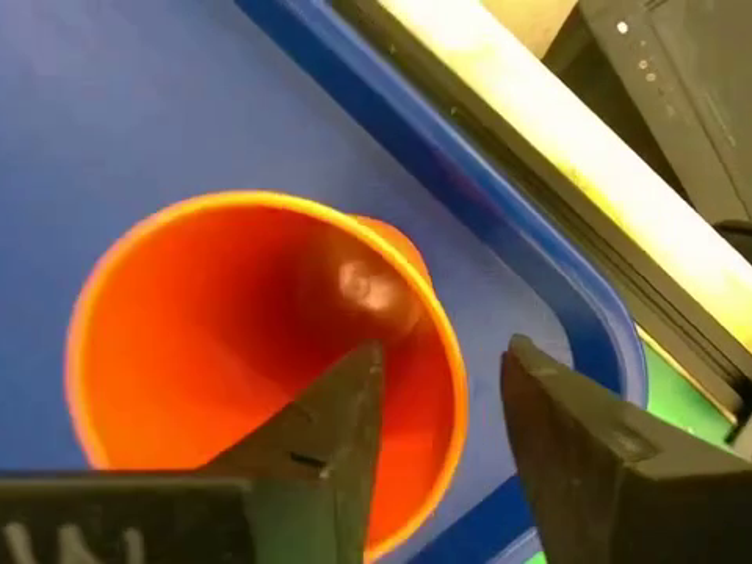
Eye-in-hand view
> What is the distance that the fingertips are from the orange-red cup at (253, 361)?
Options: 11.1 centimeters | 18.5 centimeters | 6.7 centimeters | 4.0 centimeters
6.7 centimeters
